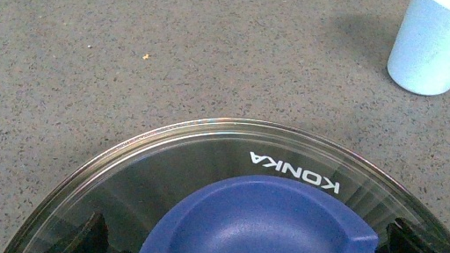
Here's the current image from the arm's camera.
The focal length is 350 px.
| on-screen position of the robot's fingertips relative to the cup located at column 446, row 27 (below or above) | Below. |
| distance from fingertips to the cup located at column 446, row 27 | 24.1cm. |
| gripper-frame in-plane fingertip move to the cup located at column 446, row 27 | Right 15.8cm, up 2.4cm. |
